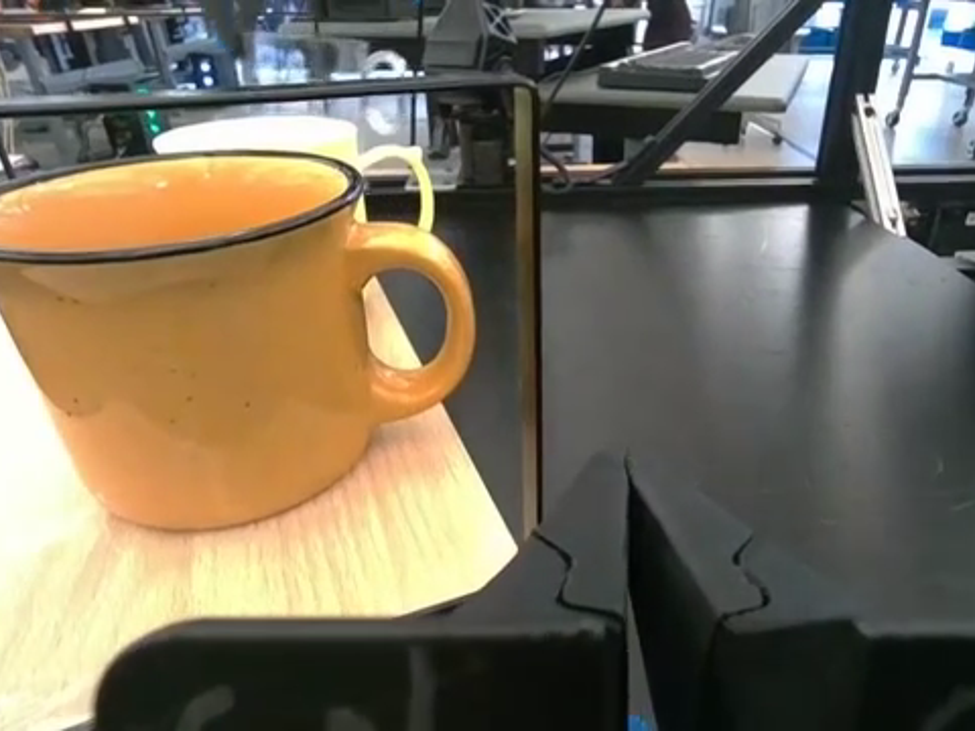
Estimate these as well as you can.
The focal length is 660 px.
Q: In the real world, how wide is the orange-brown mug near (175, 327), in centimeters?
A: Probably around 10.2 centimeters.
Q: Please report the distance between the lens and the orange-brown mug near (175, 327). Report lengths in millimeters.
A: The depth is 172 millimeters.
